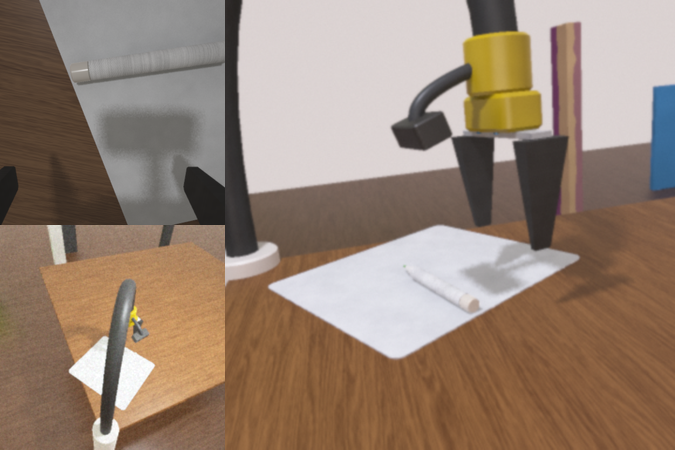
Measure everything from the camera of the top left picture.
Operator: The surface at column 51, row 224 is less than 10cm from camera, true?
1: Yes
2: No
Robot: 2: No
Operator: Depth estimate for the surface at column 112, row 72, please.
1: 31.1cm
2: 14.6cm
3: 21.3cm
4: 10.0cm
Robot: 2: 14.6cm
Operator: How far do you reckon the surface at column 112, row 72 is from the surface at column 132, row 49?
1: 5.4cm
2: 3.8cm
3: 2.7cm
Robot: 3: 2.7cm
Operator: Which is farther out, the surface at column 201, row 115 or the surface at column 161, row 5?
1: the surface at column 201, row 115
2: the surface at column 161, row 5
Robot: 1: the surface at column 201, row 115
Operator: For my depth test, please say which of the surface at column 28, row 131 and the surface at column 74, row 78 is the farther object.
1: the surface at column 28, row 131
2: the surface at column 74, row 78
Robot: 1: the surface at column 28, row 131
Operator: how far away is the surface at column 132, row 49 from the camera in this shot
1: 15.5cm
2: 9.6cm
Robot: 1: 15.5cm
